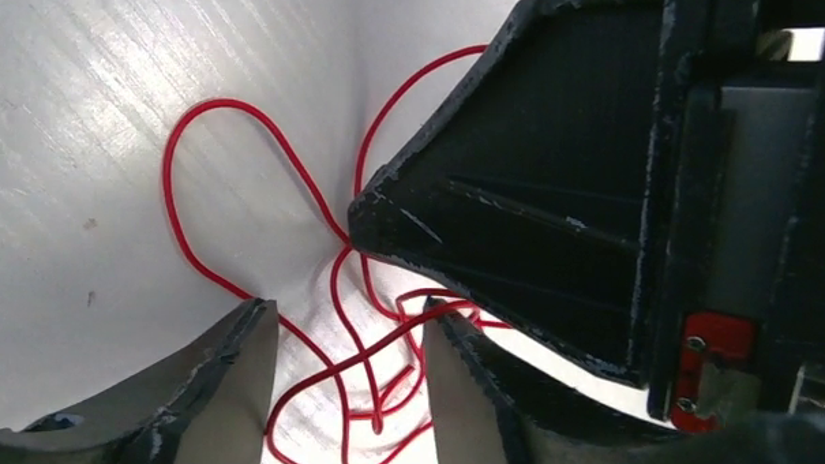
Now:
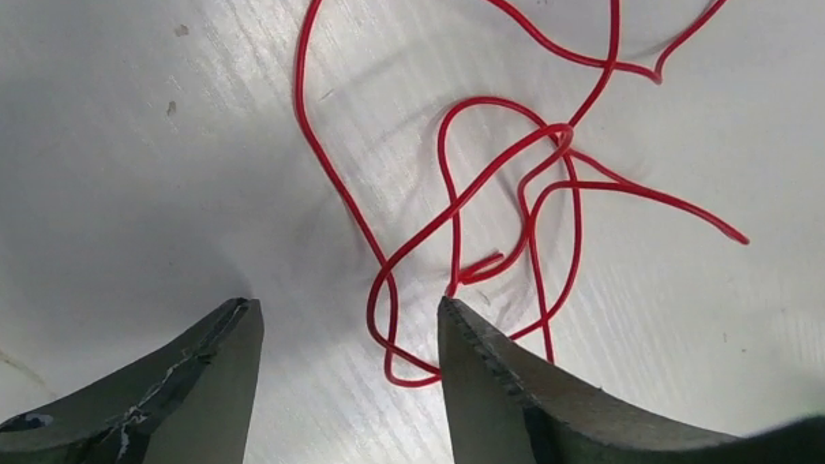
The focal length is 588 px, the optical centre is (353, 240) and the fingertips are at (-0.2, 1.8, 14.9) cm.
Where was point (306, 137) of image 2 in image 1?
[205, 275]
